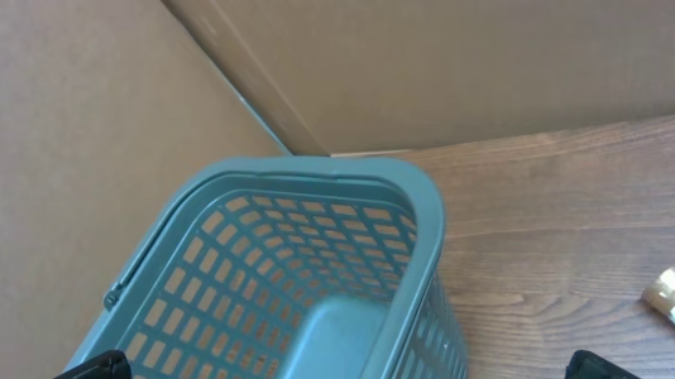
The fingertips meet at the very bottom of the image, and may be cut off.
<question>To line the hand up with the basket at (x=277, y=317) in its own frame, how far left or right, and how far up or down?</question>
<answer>In the tool frame, pointing the fingers straight at the basket at (x=277, y=317) calls for a shift of 7.8 centimeters to the left and 26.3 centimeters down.</answer>
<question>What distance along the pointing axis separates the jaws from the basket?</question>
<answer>For the fingertips to be even with the basket, the arm must advance 35.2 centimeters.</answer>
